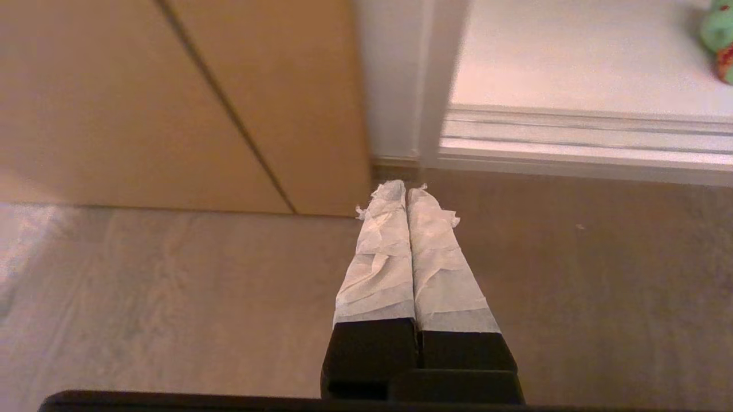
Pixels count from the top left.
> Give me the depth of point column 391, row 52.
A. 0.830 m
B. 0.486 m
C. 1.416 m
B.
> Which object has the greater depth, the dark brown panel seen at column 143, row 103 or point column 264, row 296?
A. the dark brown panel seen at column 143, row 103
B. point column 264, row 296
B.
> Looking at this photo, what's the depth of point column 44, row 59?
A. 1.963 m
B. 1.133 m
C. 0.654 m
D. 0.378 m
D.
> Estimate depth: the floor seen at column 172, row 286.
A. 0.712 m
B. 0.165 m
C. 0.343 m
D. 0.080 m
A.
